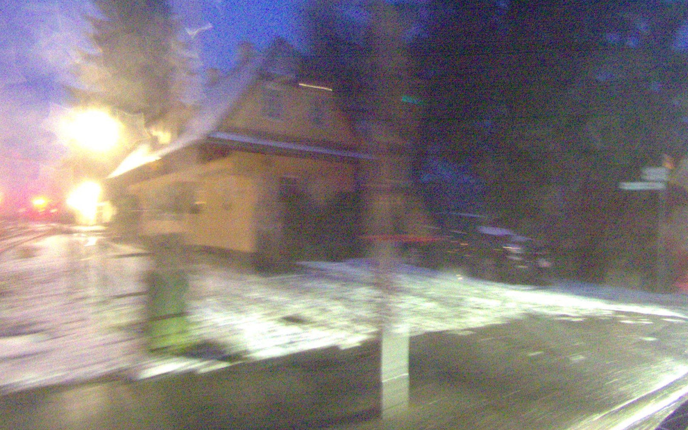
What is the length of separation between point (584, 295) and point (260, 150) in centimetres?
1002

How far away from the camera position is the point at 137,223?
91.3 feet

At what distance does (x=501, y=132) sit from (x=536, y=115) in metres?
1.96

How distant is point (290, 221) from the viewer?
12541 mm

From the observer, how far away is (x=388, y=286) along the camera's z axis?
352 inches

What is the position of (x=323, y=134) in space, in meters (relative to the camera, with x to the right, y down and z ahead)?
(-0.80, -2.95, 15.98)

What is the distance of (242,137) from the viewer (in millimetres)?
13504

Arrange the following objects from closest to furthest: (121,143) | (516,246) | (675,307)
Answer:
(675,307) < (516,246) < (121,143)

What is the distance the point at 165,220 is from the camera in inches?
779

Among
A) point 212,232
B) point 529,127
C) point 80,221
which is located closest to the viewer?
point 80,221

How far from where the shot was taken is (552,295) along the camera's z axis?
28.2 ft

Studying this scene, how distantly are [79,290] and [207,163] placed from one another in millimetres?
8773

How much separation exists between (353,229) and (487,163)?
9080 millimetres

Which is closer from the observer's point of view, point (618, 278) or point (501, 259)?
point (501, 259)

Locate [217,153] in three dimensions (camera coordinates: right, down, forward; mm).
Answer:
(-4104, -1915, 13587)

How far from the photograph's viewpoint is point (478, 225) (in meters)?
10.9

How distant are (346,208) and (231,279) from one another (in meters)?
4.94

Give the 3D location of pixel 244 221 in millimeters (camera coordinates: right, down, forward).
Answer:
(-3522, 213, 14739)

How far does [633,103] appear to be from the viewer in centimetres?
1262

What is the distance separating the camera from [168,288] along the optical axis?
848 centimetres

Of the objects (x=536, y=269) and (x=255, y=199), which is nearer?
(x=536, y=269)

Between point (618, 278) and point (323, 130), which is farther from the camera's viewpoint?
point (323, 130)

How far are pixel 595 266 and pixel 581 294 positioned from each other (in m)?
2.90
